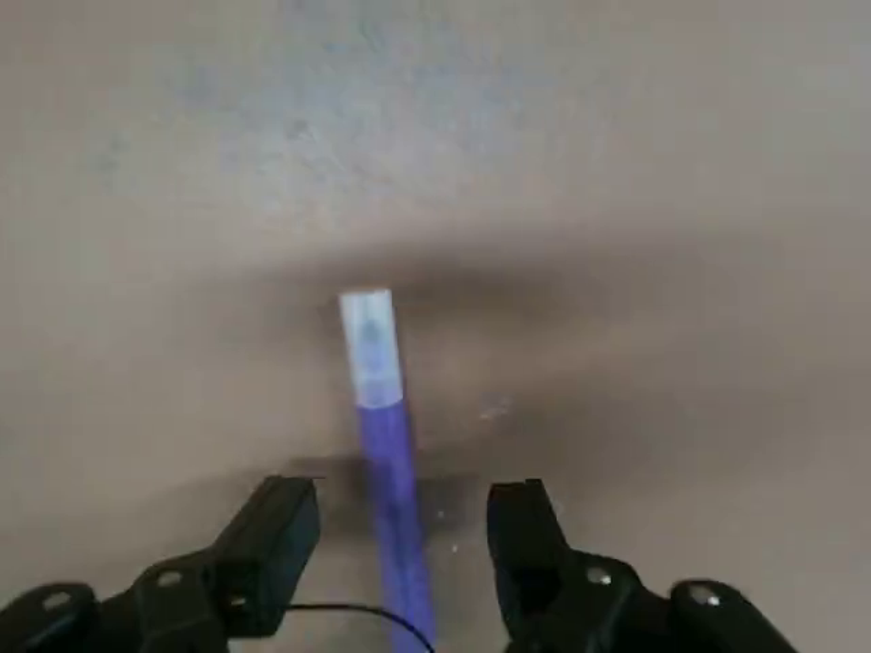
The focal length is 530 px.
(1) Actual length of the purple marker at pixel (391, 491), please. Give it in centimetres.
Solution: 11.6 centimetres
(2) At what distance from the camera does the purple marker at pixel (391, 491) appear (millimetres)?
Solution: 173 millimetres
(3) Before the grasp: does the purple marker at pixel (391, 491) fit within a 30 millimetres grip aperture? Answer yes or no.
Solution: yes
